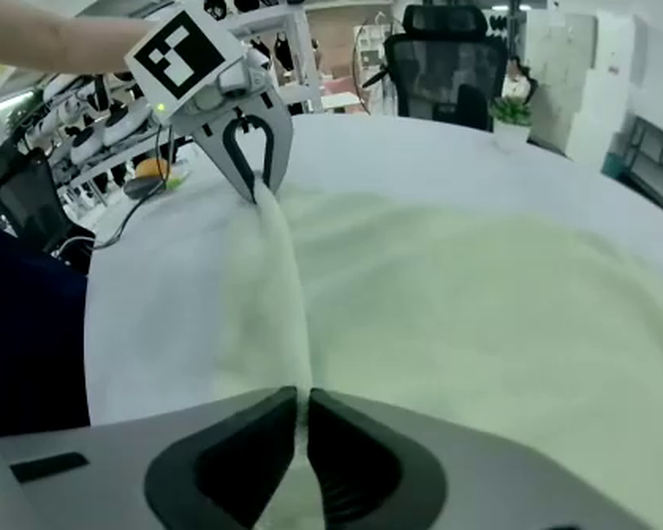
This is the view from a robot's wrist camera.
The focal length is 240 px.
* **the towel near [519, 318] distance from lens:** 14.2 centimeters
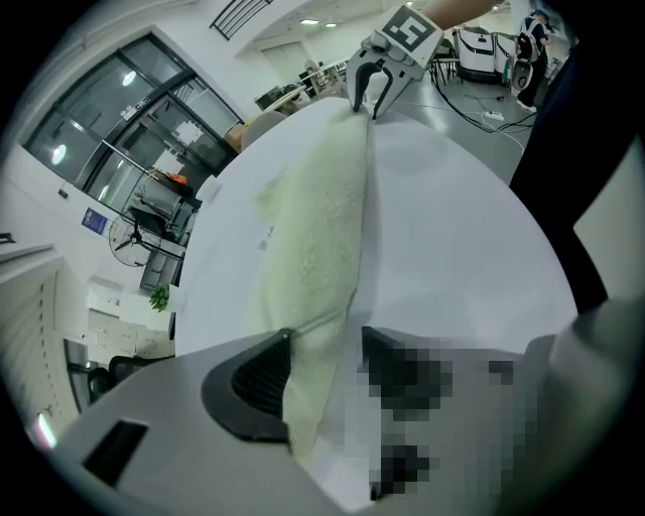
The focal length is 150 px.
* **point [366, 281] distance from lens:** 13.1 centimeters
